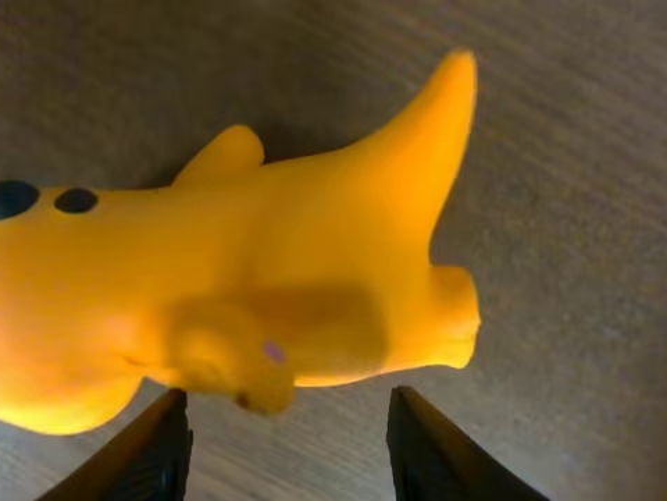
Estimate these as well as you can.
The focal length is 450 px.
**Question:** Break down the path from the hand to the yellow toy into its three gripper-frame parts.
**Answer:** 1.1 centimeters left, 1.9 centimeters up and 2.1 centimeters forward

